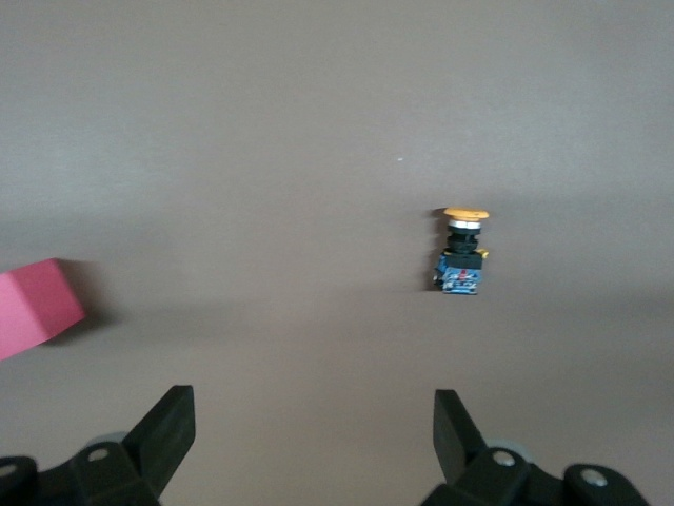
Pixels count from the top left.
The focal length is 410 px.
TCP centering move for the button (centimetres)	right: 12.0 / up: 4.9
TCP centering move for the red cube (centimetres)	left: 22.1 / up: 1.1
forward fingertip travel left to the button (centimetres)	21.3
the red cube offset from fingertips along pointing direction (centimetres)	14.5
